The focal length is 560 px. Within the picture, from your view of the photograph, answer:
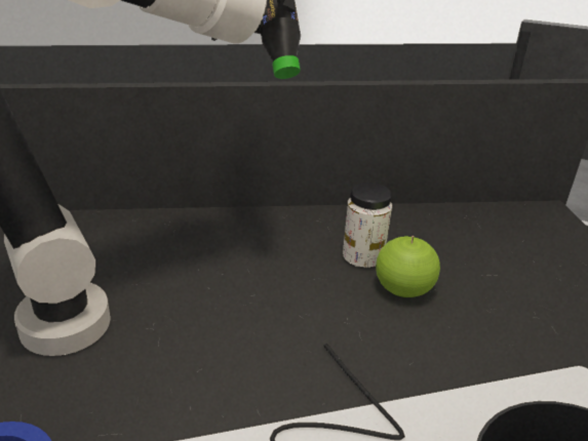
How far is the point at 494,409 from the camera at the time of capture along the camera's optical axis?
2.028 feet

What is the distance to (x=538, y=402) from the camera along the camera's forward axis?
1.663 feet

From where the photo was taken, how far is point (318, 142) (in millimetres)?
917

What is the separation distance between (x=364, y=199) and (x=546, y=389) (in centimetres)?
31.0

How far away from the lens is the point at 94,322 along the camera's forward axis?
657 mm

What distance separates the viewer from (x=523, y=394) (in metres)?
0.639

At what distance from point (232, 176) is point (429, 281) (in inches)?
14.56

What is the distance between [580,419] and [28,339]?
57.4 centimetres

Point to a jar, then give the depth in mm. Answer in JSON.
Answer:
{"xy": [366, 224], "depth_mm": 783}

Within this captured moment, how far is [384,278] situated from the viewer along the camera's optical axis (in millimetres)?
750

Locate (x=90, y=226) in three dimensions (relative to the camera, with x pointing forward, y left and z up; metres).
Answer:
(0.893, 0.328, -0.009)

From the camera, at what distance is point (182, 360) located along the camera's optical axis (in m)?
0.654

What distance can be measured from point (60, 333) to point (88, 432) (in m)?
0.126

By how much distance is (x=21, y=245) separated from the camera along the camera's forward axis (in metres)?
0.586

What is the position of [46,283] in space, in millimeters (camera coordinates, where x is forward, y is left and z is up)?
(600, 270, -69)

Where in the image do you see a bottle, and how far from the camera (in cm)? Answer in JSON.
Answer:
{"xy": [281, 35], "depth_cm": 63.0}
